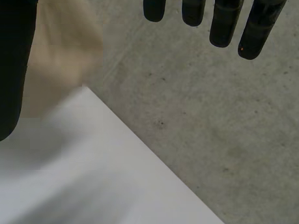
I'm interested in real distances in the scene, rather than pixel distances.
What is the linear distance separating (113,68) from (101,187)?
1.212ft

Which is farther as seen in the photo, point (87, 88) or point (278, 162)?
point (87, 88)

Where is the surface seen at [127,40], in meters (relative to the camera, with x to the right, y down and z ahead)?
(-0.060, -0.196, 0.700)

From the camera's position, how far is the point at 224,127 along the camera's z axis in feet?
2.129

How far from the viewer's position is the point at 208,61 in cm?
64.0

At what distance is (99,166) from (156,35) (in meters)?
0.369

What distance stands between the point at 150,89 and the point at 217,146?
0.232 metres

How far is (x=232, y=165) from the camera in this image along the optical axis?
0.655 meters

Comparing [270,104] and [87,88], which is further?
[87,88]

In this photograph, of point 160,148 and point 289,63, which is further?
point 160,148

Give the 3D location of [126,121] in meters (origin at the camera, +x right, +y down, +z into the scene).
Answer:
(-0.065, 0.027, 0.729)

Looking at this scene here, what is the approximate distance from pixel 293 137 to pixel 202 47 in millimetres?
302

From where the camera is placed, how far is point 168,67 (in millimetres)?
674

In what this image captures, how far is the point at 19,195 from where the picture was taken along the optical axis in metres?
0.338

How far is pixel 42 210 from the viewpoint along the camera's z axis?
346 mm

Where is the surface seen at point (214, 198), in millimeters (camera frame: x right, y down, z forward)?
(173, 229, 681)

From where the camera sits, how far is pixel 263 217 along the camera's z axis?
64.7 centimetres

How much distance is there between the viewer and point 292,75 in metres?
0.584

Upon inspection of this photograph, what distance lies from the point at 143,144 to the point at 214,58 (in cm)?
29.1

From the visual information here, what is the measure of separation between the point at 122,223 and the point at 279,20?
53.4 centimetres

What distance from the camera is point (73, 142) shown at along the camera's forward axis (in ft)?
1.662
